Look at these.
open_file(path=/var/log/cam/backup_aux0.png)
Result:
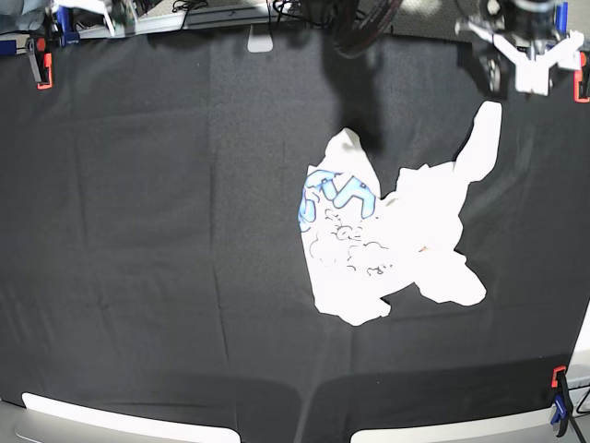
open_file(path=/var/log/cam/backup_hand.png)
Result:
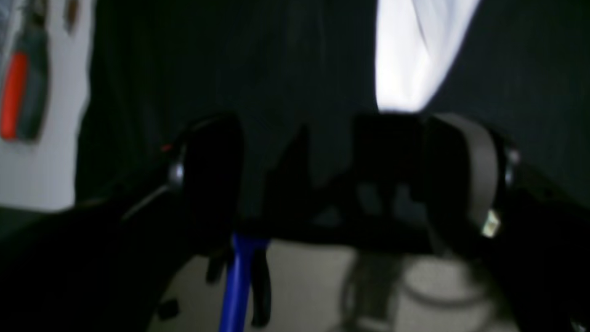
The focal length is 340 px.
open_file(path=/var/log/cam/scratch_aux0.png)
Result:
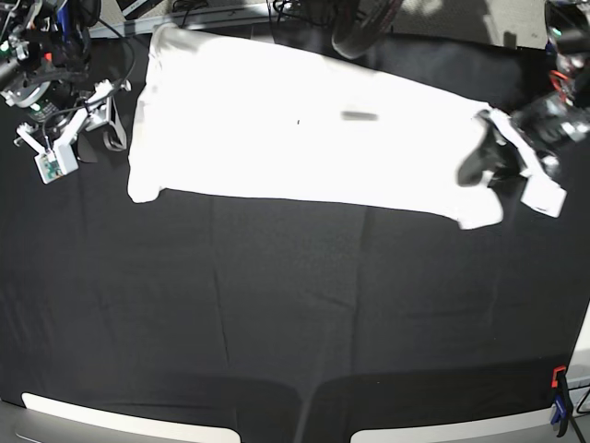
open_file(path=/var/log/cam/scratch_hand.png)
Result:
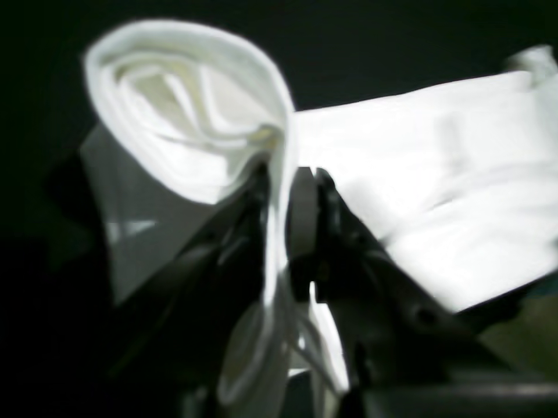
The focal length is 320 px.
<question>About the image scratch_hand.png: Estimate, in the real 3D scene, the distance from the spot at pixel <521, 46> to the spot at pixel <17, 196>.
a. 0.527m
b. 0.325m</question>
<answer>a. 0.527m</answer>
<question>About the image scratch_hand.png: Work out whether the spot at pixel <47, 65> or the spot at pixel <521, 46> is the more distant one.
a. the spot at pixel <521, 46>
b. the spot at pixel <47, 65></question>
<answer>a. the spot at pixel <521, 46></answer>
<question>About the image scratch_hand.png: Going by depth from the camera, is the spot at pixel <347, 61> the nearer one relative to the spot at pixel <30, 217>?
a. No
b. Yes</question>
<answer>a. No</answer>
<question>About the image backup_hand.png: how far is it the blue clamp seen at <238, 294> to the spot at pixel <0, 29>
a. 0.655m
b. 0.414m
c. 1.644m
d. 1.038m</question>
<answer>b. 0.414m</answer>
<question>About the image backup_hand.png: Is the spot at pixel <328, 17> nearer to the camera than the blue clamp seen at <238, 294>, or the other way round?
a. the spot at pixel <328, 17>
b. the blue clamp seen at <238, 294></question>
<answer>a. the spot at pixel <328, 17></answer>
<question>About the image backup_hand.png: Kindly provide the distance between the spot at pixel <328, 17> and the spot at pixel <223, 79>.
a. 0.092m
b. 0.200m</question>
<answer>a. 0.092m</answer>
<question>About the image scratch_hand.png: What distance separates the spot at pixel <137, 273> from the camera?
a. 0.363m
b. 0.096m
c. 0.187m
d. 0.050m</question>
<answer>c. 0.187m</answer>
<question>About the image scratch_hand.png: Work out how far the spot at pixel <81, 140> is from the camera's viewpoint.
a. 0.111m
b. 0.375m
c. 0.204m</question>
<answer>c. 0.204m</answer>
